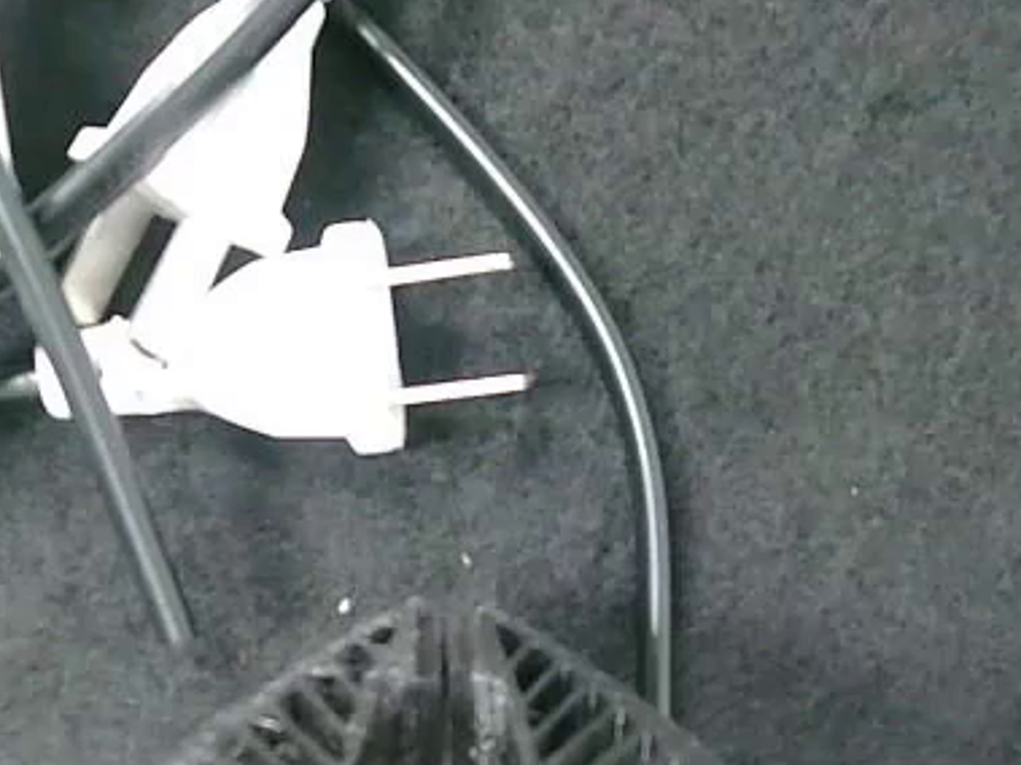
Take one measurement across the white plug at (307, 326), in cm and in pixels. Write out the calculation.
True size ≈ 2.2 cm
Edge pixels: (278, 256), (361, 454)
Size in pixels = √((361 − 278)² + (454 − 256)²) = 215 px
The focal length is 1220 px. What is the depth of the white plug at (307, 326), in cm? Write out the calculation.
Depth = focal length × true size / size in pixels = 1220 × 2.2 / 215 = 12.5 cm
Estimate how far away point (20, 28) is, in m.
0.14
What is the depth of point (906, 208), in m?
0.14
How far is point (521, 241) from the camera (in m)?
0.14
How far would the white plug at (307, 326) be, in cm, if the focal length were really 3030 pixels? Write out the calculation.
Depth = focal length × true size / size in pixels = 3030 × 2.2 / 215 = 31.0 cm
